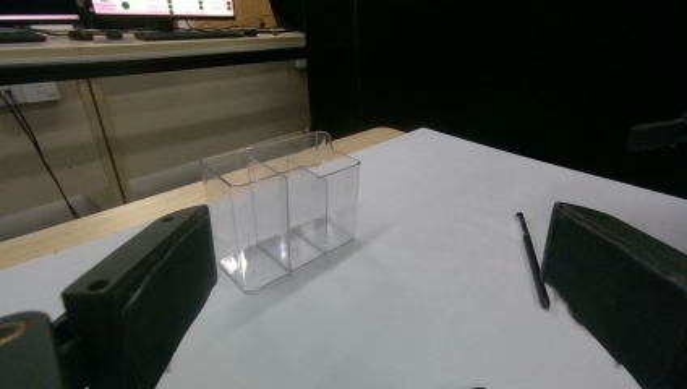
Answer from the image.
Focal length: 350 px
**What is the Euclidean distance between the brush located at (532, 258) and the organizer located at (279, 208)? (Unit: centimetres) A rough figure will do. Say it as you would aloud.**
Twenty-five centimetres.

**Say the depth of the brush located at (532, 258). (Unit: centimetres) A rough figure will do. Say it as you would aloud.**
Thirty-four centimetres.

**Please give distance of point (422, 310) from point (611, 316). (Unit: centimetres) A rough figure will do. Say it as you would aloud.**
Twenty-two centimetres.

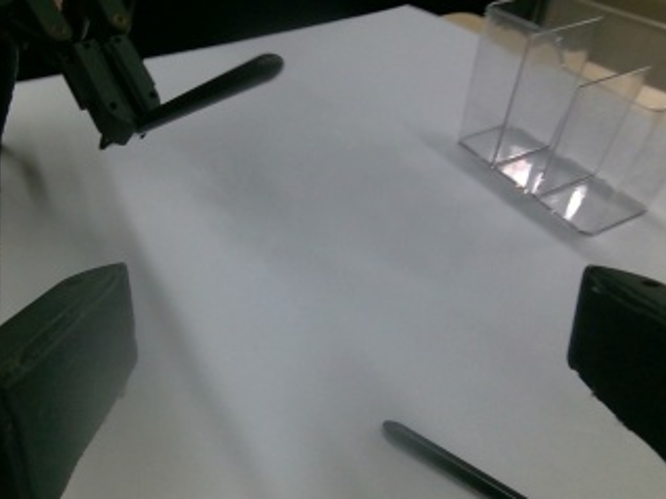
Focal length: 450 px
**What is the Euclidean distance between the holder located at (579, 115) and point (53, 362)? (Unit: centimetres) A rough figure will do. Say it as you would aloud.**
Twenty-eight centimetres.

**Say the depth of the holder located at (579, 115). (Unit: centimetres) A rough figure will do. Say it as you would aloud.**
Twenty-six centimetres.

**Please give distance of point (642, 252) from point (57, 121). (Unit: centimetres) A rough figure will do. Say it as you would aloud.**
Forty-six centimetres.

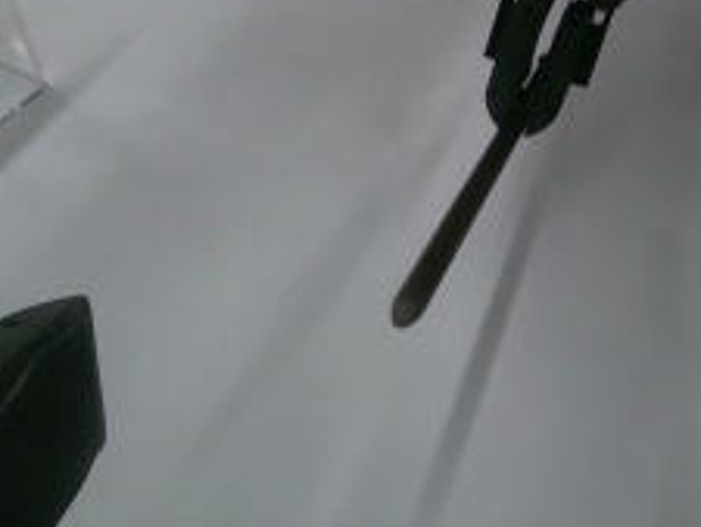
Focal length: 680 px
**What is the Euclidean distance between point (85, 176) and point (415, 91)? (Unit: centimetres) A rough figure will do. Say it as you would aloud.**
Fifteen centimetres.

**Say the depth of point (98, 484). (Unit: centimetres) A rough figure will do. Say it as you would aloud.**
Twenty centimetres.

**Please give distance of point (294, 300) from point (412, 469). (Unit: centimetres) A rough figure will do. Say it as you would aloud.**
Seven centimetres.

